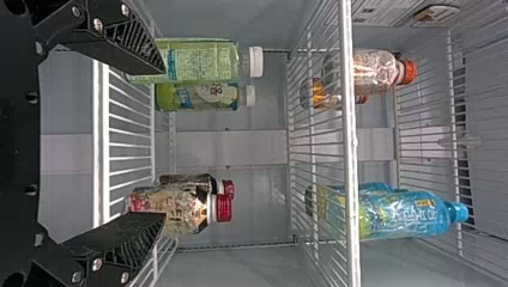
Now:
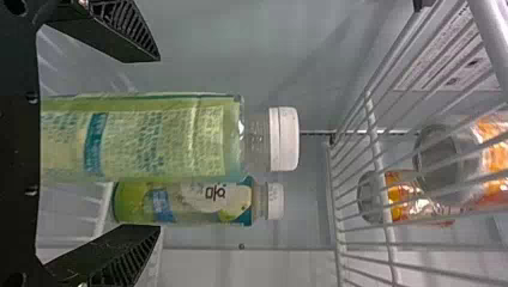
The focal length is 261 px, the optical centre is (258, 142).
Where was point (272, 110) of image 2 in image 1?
[250, 49]
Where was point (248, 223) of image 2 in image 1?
[235, 108]
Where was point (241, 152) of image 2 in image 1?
[237, 68]
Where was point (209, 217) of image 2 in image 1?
[213, 104]
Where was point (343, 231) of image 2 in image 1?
[291, 117]
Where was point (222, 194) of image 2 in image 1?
[220, 91]
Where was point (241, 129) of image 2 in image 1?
[237, 58]
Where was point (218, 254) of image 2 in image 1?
[212, 133]
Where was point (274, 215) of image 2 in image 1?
[250, 103]
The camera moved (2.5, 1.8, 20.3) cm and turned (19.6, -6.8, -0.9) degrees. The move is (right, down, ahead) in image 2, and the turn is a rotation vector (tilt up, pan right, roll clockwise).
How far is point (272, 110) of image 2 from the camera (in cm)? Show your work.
Match in image 1: (250, 49)
Lens distortion: small
Without the rotation = (250, 49) rotated by (-19.6, 6.8, 0.9) degrees = (282, 142)
Shift in y = 142 - 110 = 32 px
Pixels from centre = 142 - 142 = 0 px
Depth = (focal length × move down - pixels from centre × move ahead) / shift = (261 × 1.8 - 0 × 20.3) / 32 = (469.8 - 0) / 32 = 469.8 / 32 = 14.7 cm
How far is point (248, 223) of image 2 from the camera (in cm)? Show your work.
Match in image 1: (235, 108)
Lens distortion: small
Without the rotation = (235, 108) rotated by (-19.6, 6.8, 0.9) degrees = (266, 198)
Shift in y = 198 - 223 = -25 px
Pixels from centre = 198 - 142 = 56 px
Depth = (focal length × move down - pixels from centre × move ahead) / shift = (261 × 1.8 - 56 × 20.3) / (-25) = (469.8 - 1136.8) / (-25) = -667 / (-25) = 26.7 cm
